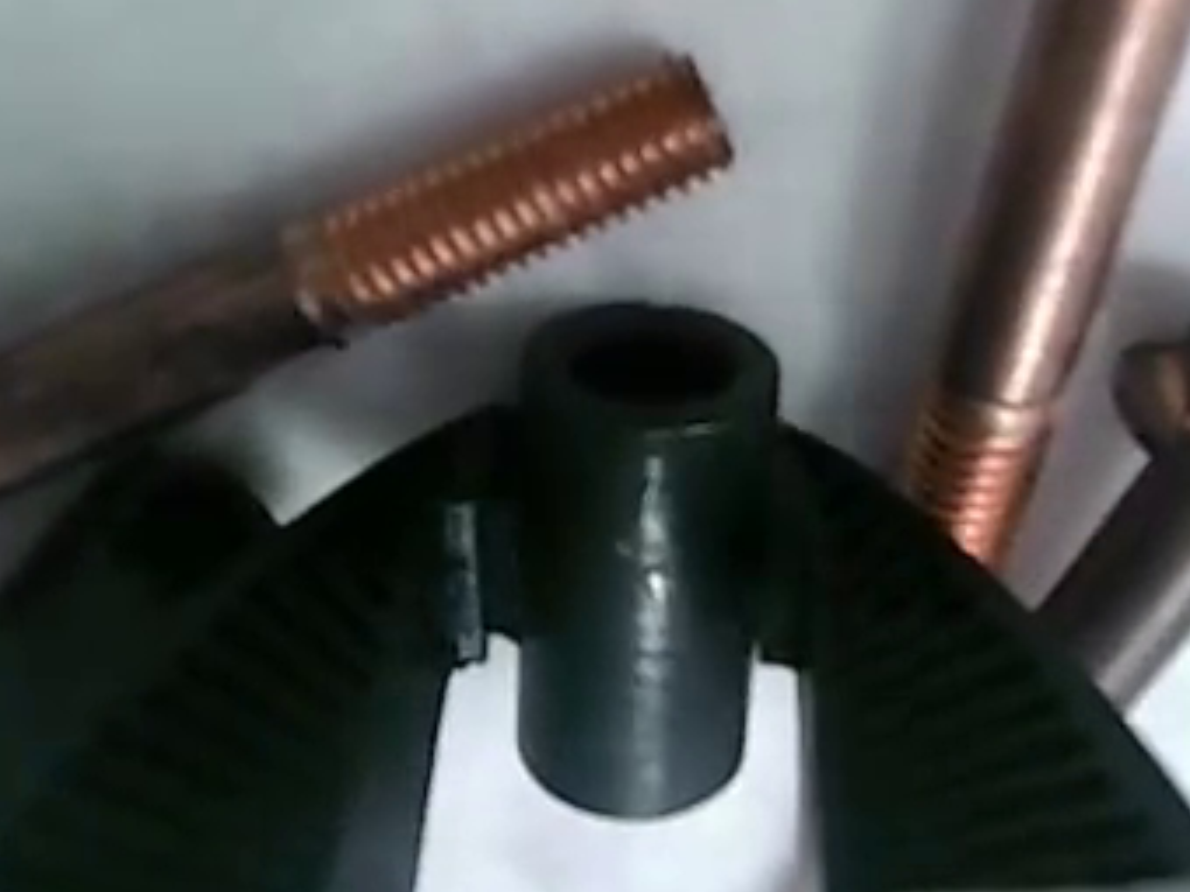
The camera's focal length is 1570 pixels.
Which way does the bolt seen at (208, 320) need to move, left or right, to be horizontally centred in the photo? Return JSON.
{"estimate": "right"}
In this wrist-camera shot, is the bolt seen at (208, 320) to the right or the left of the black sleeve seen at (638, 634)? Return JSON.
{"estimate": "left"}
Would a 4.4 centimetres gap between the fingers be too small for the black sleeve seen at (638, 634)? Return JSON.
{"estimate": false}
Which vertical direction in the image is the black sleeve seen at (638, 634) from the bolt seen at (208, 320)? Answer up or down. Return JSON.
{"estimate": "down"}
